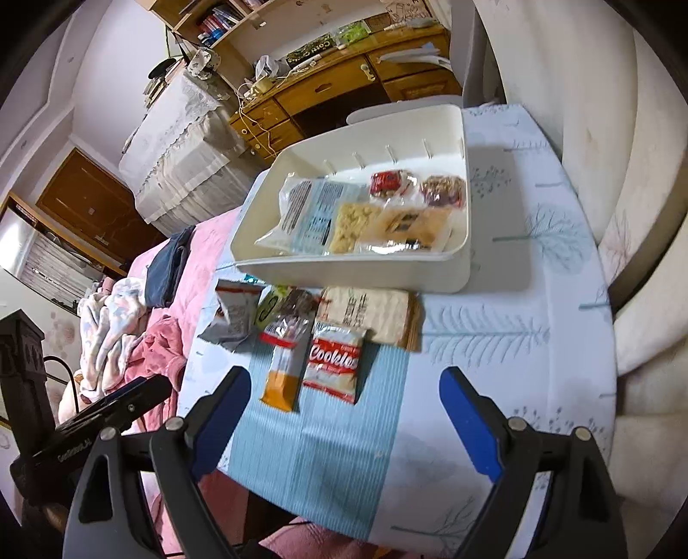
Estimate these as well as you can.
Q1. need distance the spot at (368, 184) to the spot at (131, 306)
(A) 323.5 in
(B) 172.1 in
(C) 91.6 in
(D) 48.7 in
A1. (D) 48.7 in

Q2. Tell me how much more distant the spot at (291, 79) is than the spot at (535, 253).
(A) 45.1 in
(B) 26.0 in
A2. (B) 26.0 in

Q3. So how far is the spot at (250, 302) from the spot at (370, 517)?
(A) 12.4 in
(B) 3.8 in
(C) 8.4 in
(D) 5.7 in
A3. (A) 12.4 in

Q4. Tell me the distance from the camera to the spot at (250, 302).
(A) 14.1 in
(B) 22.2 in
A4. (A) 14.1 in

